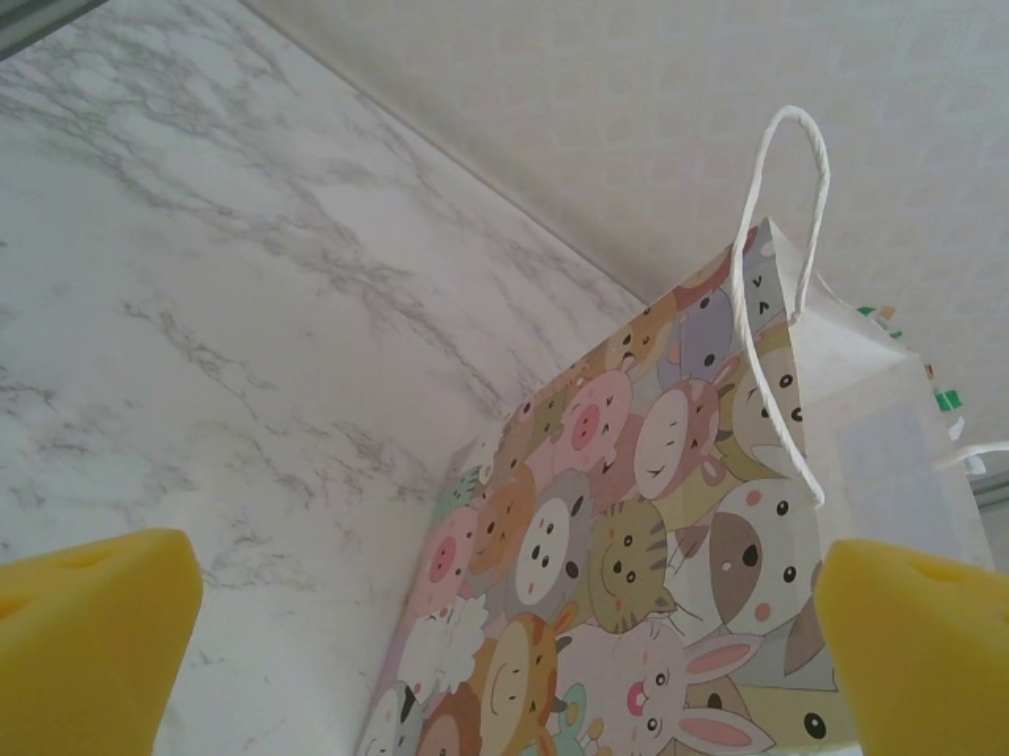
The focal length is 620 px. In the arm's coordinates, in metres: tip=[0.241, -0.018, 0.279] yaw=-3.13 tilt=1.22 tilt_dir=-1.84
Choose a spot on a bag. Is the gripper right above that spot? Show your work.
Bag: at (610, 597)
Where the gripper would land: (155, 717)
Gap right in the image ~ 0.110 m
Gap up in the image ~ 0.034 m
Image right, in the arm's axes = (cos(yaw), sin(yaw)) = (cos(-3.13), sin(-3.13)) = (-1.000, -0.012)
Image up, in the arm's axes = (-sin(yaw), cos(yaw)) = (0.012, -1.000)
Move = gap right * image right + gap up * image up = 0.110 * (-1.000, -0.012) + 0.034 * (0.012, -1.000) = (-0.110, -0.035) m
Target = tip + move = (0.241, -0.018) + (-0.110, -0.035) = (0.131, -0.053) m
Distance to move = sqrt((-0.110)**2 + (-0.035)**2) = 0.115 m
Lined up (within 0.02 m)? 0.115 >= 0.02, so no
